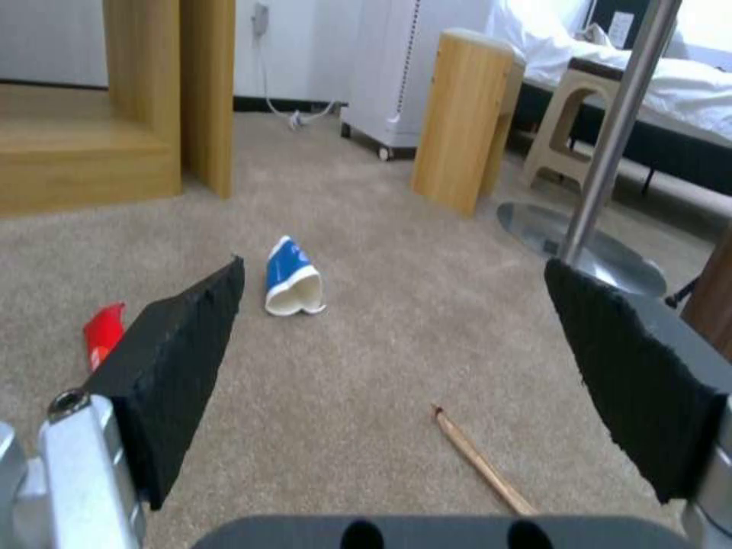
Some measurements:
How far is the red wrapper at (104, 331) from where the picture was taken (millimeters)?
478mm, roughly.

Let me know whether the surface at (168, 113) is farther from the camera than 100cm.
Nope.

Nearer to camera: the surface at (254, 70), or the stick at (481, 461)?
The stick at (481, 461) is in front.

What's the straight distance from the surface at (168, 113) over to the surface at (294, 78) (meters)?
Looks like 1.098m.

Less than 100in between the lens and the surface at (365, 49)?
Yep.

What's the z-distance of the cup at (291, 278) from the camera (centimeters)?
Looks like 62.7cm.

